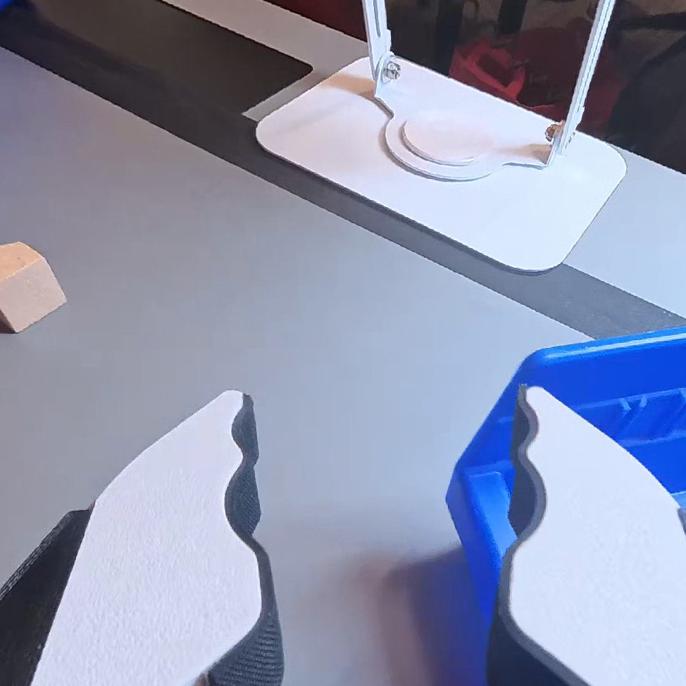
The camera sees pixel <500, 130> at a depth of 423 millimetres.
Of the pair pixel <342, 67> and pixel <69, 263>, the one farther out is pixel <342, 67>.
Between pixel <238, 317> and pixel <246, 176>, the one that comes first in depth is pixel <238, 317>.
